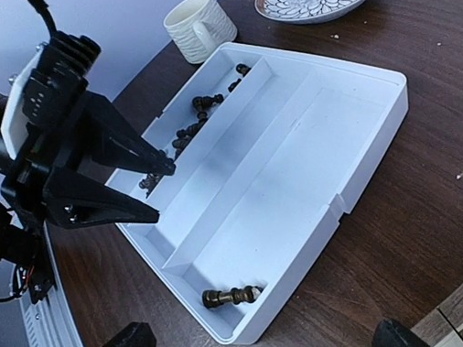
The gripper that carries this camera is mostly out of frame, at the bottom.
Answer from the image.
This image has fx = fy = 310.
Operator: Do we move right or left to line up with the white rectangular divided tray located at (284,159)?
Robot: right
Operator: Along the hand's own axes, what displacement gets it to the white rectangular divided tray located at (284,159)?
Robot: right 2.3 cm, down 2.5 cm, forward 23.3 cm
